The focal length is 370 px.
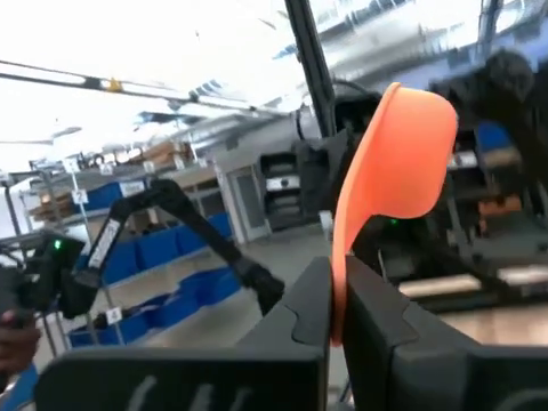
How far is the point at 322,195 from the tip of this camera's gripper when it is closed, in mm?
185

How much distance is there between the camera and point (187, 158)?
3.830m

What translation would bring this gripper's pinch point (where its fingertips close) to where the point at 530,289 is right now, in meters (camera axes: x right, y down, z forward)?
(0.397, 0.116, 0.462)

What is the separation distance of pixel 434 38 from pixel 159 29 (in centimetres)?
279.5

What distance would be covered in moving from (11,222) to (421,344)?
145.84 inches

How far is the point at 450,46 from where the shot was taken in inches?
151.89

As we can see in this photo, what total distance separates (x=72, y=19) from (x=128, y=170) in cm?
119.9

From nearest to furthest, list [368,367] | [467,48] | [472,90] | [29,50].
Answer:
[368,367]
[472,90]
[29,50]
[467,48]

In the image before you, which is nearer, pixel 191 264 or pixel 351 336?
pixel 351 336

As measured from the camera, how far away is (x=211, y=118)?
4547 millimetres

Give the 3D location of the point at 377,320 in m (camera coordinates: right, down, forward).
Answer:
(0.019, 0.021, 0.066)

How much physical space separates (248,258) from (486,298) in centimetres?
45.5

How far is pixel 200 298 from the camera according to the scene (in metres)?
3.520

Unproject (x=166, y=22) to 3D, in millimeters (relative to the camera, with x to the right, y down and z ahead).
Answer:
(-942, -1607, 3283)

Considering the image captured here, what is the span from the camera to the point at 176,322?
10.704 ft

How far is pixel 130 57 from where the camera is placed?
343.4cm

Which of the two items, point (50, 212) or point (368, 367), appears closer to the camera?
point (368, 367)

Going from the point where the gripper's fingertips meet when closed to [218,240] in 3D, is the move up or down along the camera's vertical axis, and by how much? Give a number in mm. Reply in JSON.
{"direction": "down", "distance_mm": 53}

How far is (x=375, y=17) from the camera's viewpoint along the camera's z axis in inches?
143.42

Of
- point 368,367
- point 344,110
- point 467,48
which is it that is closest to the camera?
point 368,367

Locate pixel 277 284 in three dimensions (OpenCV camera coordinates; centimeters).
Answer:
(0.9, 17.0, 79.5)

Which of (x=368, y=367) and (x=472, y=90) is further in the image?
(x=472, y=90)

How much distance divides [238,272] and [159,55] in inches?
131.60

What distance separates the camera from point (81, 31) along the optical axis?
2.956 meters

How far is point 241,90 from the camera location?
4.456 metres

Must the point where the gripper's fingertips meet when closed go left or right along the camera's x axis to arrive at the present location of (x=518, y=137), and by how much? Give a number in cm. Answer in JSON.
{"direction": "right", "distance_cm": 32.4}
